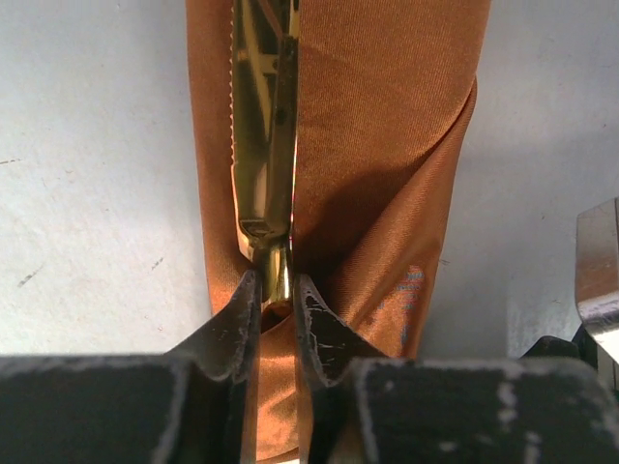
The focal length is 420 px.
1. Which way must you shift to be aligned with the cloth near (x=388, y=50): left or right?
right
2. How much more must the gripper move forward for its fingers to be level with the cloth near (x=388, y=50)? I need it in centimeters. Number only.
4.4
